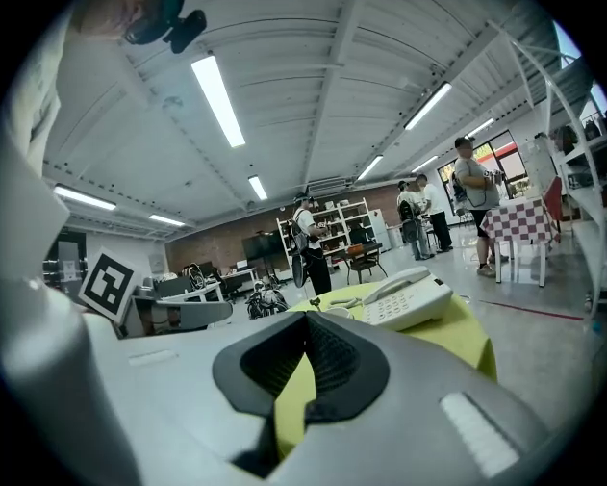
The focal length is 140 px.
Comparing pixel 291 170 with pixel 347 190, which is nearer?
pixel 291 170

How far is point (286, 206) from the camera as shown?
14.064 ft

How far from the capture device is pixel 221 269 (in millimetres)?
4075

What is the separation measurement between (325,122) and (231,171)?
1.970m

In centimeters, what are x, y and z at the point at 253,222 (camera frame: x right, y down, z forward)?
(-150.5, -60.5, 422.0)

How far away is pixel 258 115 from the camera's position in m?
1.479

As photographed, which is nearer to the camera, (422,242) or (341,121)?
(341,121)

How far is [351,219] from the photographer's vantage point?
418.6cm

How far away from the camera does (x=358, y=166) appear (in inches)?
144.72

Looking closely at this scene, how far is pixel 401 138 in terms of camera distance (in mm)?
2388

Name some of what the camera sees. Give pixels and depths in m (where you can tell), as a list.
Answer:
- telephone (410, 297): 0.260 m
- cup (340, 313)

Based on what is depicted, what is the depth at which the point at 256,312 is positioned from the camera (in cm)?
172.6

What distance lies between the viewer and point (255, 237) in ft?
13.588

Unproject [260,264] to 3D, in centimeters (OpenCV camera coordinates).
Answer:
(-126.3, 62.0, 412.8)

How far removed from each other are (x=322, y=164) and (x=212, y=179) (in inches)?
96.47

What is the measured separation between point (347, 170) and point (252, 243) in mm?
3473

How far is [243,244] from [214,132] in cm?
308.7

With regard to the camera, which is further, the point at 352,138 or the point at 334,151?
the point at 334,151
